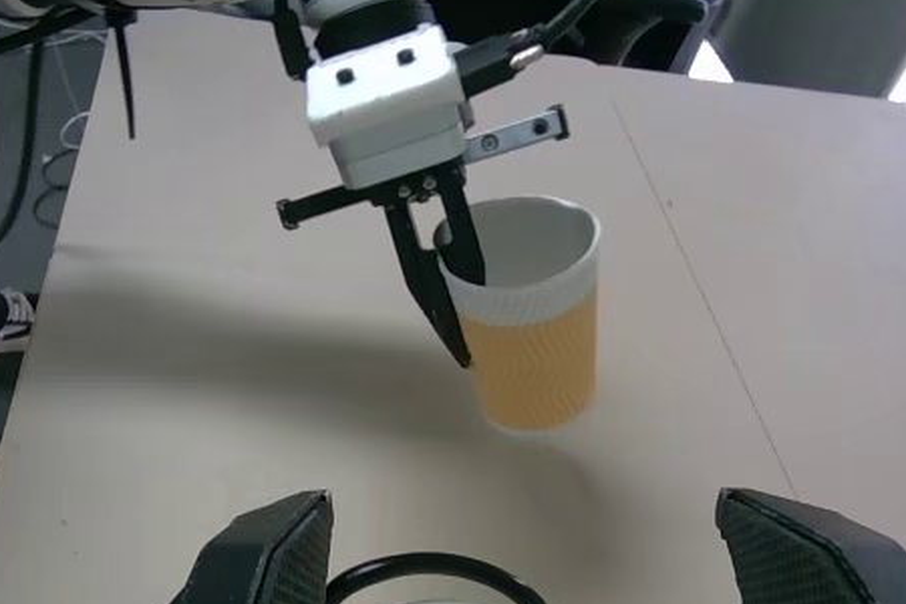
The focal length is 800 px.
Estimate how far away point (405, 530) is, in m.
0.36
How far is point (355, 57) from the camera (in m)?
0.26
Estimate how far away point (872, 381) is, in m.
0.48
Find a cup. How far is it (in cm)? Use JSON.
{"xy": [528, 323], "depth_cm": 31.9}
